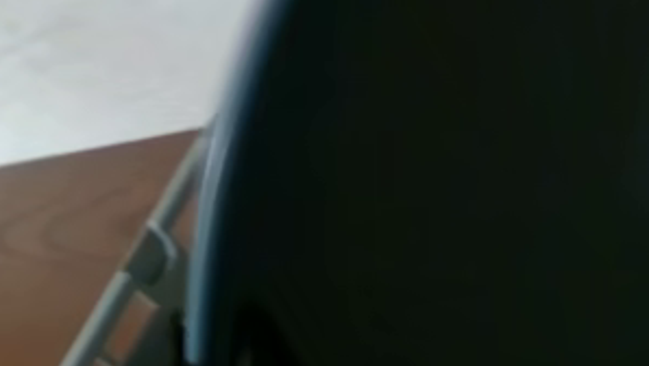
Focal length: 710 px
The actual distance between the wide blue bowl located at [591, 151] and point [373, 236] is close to 0.04 metres.
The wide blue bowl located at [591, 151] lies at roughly 0.13 metres from the camera.
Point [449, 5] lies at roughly 0.10 metres from the camera.
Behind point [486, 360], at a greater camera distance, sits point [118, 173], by 0.53 metres.
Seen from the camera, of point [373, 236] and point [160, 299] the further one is point [160, 299].
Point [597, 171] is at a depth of 0.13 metres.
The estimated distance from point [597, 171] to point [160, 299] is 0.29 metres.
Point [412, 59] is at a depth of 0.10 metres.
